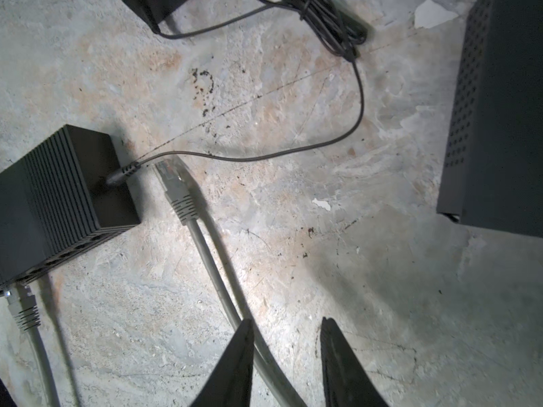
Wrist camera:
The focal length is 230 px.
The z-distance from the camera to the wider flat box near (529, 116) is 3 inches.
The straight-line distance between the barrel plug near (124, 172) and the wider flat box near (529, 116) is 8 inches.
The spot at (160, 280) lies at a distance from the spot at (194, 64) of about 6 inches.
